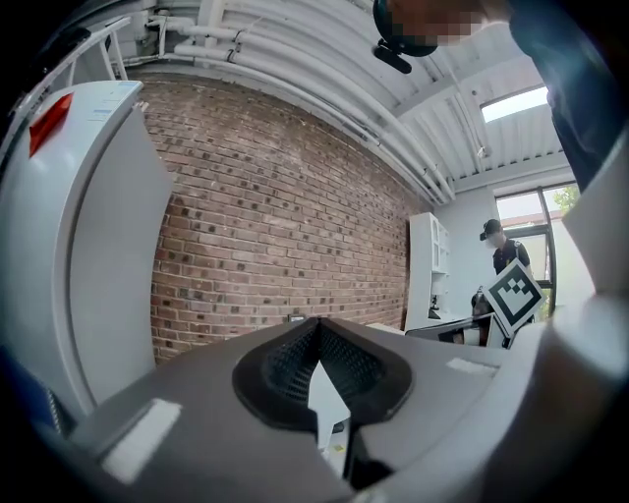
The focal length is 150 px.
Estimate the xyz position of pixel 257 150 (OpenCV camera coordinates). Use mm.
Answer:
(-379, -608, 803)

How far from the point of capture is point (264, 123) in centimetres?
83.4

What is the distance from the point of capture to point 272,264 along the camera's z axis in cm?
80.6

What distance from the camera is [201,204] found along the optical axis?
63.3cm

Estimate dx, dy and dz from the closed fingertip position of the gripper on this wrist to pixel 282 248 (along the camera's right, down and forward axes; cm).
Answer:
(-21.4, -5.0, 73.5)

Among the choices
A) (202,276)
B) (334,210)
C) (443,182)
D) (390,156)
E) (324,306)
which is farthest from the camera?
(443,182)

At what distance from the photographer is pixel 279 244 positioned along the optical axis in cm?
83.8

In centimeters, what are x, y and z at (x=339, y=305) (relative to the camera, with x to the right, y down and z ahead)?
(15.2, 41.6, 102.7)

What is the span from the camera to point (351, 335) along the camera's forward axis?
80 mm

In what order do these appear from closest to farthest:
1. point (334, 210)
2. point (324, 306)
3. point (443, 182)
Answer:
1. point (324, 306)
2. point (334, 210)
3. point (443, 182)

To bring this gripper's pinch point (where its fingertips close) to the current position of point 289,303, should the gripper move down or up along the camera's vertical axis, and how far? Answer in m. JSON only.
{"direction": "down", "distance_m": 0.275}

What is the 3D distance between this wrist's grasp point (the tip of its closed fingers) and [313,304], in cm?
86.7

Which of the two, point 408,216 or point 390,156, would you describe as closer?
point 390,156

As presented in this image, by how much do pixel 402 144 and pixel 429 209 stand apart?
1.50 metres

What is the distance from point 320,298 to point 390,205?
1234 millimetres

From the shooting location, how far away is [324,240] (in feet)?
3.30

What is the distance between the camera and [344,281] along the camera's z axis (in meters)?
1.07

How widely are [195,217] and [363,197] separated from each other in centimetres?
123.9

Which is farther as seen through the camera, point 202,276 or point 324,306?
point 324,306

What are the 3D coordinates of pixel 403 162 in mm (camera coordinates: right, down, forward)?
(1045, -1046, 1543)

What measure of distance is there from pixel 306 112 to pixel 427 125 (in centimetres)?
139.7

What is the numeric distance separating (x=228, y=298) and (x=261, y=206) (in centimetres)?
52.5

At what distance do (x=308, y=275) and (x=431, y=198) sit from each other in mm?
2636

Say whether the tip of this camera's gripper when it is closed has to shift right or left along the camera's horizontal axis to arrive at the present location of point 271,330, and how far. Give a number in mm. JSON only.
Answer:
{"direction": "left", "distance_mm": 38}

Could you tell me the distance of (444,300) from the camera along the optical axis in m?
1.62

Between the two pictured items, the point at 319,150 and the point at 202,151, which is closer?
the point at 202,151

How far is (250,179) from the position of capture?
772 millimetres
